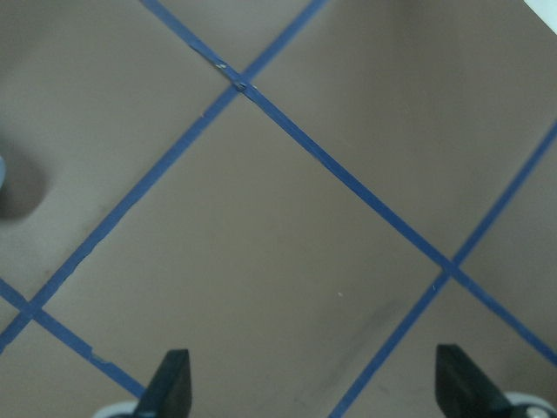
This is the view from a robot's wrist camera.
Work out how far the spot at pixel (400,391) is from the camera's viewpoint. 0.34 meters.
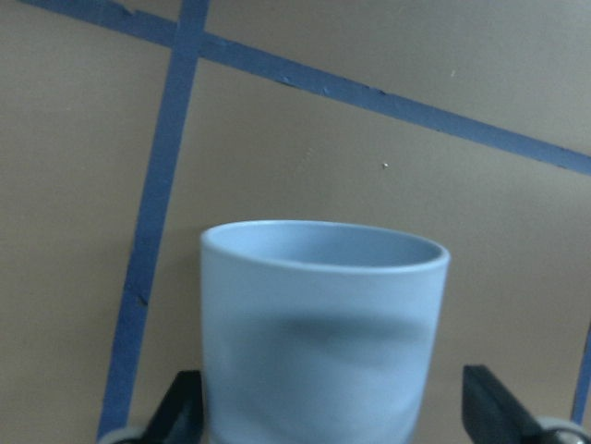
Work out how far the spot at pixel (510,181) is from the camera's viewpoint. 0.21 meters.
